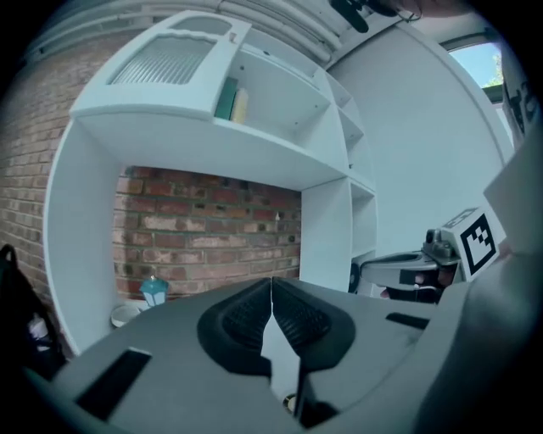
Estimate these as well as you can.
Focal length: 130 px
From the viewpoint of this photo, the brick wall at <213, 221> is 47 cm away.
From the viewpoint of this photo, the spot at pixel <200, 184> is 45 cm away.
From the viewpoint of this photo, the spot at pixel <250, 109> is 46 cm away.
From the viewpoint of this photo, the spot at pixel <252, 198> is 56 cm away.
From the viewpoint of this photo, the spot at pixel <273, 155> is 30 cm away.
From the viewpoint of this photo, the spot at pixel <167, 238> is 39 cm away.
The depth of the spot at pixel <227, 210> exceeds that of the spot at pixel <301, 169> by 13 cm.
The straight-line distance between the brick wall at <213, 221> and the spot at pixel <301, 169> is 37 cm.
